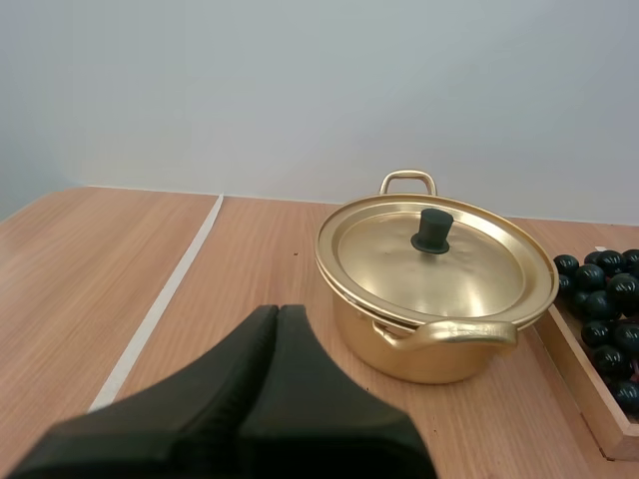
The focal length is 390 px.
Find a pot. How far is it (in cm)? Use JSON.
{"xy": [437, 281], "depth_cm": 25.5}
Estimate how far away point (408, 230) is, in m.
0.312
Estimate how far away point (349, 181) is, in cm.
49.0
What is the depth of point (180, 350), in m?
0.286
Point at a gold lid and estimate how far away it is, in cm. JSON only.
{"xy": [493, 274], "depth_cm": 26.8}
